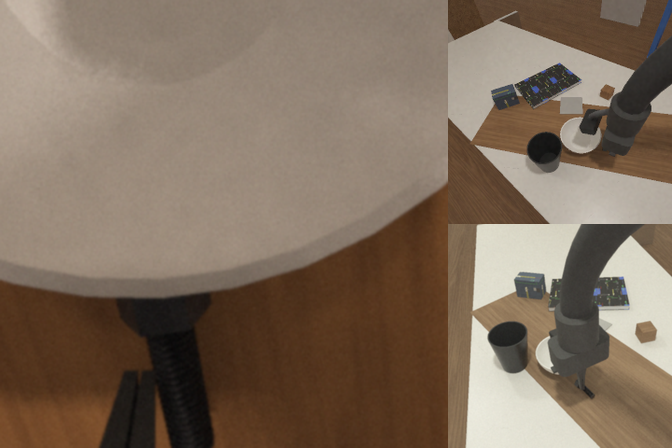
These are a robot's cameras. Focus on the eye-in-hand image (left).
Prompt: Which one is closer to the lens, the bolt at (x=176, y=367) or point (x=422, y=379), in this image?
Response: bolt at (x=176, y=367)

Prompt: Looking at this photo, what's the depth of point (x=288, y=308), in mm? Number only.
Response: 116

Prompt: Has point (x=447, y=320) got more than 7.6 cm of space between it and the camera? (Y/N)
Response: Y

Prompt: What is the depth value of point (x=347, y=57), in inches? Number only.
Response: 3.2

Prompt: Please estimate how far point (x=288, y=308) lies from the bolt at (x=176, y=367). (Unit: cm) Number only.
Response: 3.3

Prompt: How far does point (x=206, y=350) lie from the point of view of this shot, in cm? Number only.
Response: 11.7

